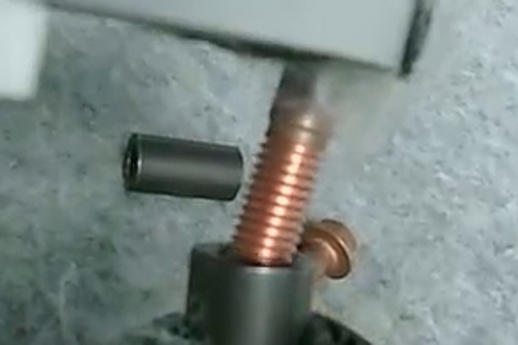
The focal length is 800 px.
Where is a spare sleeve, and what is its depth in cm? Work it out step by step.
Location: (181, 165)
Opposite edges: (179, 197), (186, 139)
Apparent span = √((186 − 179)² + (197 − 139)²) = 58 px
Physical span ≈ 1.7 cm
Distance = focal length × physical span ÷ apparent span = 800 × 1.7 ÷ 58 = 23.4 cm
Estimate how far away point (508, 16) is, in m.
0.397
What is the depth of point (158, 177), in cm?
22.7
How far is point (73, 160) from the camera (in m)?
0.230
